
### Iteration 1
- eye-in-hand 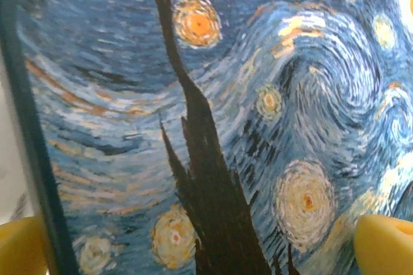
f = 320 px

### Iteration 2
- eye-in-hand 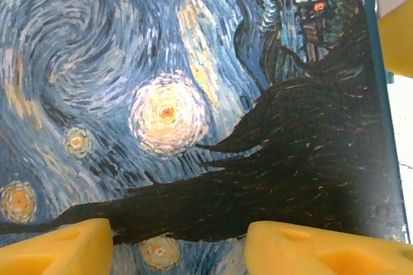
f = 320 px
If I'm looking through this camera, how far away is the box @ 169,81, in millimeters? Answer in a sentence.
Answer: The range from the camera to the box @ 169,81 is 93 mm.
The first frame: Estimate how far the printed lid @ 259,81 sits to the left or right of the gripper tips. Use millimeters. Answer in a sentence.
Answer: The sideways correction needed to align the end effector with the printed lid @ 259,81 is 15 mm to the right.
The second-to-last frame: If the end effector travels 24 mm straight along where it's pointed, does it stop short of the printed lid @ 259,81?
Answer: No
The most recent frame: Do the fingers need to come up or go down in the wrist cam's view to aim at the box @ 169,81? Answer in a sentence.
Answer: Judging by the wrist camera, the tool tip reaches alignment with the box @ 169,81 by moving up.
